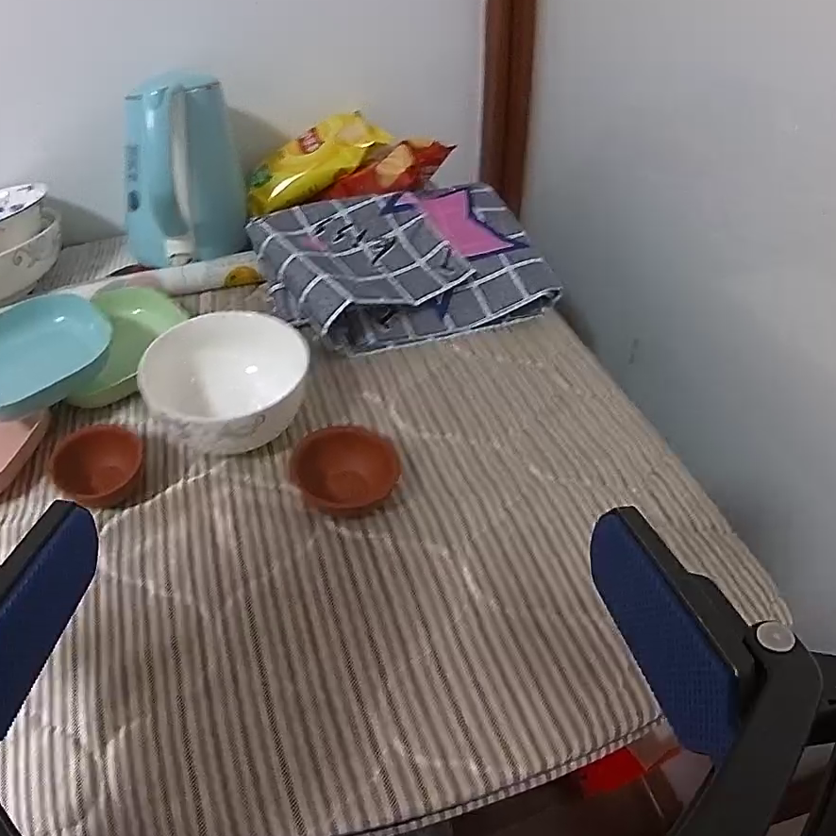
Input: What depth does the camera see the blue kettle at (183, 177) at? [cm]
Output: Around 56 centimetres
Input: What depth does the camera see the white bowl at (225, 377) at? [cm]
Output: Around 45 centimetres
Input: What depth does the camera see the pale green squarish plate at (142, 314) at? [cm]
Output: Around 54 centimetres
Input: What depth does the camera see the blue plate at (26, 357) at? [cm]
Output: Around 46 centimetres
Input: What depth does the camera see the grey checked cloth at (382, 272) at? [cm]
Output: Around 55 centimetres
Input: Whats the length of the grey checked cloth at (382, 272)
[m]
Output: Around 0.27 metres
